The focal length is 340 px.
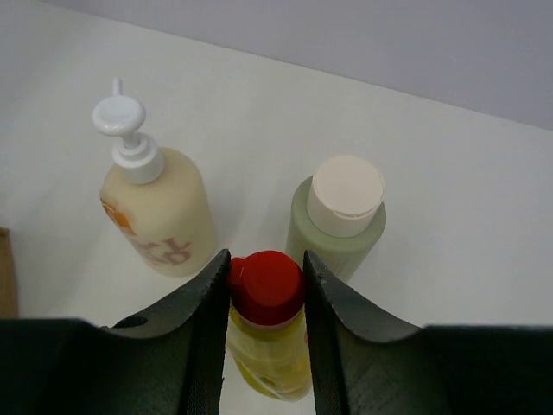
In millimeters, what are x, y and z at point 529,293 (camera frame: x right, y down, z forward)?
(262, 86, 346)

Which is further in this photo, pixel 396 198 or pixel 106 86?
pixel 106 86

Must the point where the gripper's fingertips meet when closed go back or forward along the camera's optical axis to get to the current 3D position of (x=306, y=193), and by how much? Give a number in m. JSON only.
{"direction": "forward", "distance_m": 0.099}

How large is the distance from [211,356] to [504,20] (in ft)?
1.513

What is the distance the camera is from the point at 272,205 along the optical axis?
0.384 meters

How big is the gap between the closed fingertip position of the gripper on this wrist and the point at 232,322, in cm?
3.1

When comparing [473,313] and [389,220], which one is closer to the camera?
[473,313]

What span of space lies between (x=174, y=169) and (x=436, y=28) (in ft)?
1.171

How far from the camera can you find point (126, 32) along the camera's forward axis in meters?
0.522

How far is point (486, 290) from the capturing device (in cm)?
34.5

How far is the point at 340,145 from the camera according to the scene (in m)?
0.431

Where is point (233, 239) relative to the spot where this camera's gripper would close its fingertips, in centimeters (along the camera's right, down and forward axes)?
(-4.2, 1.1, 21.1)

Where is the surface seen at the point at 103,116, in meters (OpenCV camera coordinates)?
(-0.099, -0.054, 0.193)

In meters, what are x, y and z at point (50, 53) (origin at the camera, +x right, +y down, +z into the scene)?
(-0.332, -0.231, 0.491)

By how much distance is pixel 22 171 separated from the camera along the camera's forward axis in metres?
0.389

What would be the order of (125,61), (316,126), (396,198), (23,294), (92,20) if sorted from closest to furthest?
(23,294) < (396,198) < (316,126) < (125,61) < (92,20)

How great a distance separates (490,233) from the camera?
379mm

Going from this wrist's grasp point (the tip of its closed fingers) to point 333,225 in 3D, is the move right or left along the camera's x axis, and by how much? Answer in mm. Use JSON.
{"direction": "right", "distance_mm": 40}

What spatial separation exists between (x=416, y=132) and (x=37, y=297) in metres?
0.473

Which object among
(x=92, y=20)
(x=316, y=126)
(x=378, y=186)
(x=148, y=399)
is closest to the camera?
(x=148, y=399)

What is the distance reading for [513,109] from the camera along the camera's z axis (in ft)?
1.489

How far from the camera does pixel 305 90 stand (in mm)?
477

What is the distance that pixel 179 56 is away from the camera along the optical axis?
1.641 feet

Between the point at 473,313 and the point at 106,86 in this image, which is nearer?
the point at 473,313

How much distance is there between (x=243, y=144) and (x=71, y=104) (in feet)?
0.784

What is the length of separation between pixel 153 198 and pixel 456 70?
413 mm

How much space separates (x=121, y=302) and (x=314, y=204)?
0.720 ft
